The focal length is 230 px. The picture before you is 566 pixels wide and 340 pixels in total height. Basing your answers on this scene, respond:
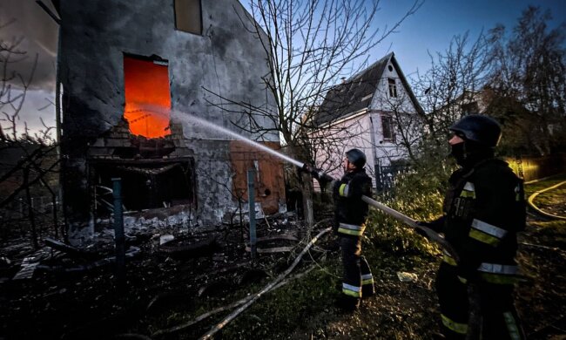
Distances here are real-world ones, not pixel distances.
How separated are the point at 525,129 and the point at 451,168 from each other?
16.1 m

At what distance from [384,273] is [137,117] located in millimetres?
12845

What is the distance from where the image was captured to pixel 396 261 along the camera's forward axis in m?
4.23

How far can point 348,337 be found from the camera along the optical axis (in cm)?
248

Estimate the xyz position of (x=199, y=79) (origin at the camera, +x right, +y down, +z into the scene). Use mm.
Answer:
(-3227, -3497, 8828)

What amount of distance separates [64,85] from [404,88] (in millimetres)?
14286

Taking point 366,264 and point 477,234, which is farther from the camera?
point 366,264

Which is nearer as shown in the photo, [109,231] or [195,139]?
[109,231]

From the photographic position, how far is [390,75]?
16406 mm

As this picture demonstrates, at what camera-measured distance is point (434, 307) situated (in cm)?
290

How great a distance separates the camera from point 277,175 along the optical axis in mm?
9734

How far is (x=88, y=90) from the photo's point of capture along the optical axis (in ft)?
23.3

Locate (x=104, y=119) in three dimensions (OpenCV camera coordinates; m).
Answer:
(-5.69, -1.60, 7.27)

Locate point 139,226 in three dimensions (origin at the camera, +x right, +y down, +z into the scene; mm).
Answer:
(-4698, 1842, 7461)

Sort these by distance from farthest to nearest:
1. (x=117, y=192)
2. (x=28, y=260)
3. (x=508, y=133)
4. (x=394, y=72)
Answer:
(x=394, y=72)
(x=508, y=133)
(x=28, y=260)
(x=117, y=192)

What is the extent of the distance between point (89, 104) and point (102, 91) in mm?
553

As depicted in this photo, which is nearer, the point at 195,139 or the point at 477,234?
the point at 477,234

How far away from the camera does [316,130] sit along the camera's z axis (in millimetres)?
4758

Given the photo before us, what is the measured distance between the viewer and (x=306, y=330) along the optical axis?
2.62 metres

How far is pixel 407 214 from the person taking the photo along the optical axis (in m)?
5.01

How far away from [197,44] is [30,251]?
8.67 metres

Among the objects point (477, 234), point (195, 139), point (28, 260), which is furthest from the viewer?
point (195, 139)

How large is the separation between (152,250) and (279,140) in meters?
6.27
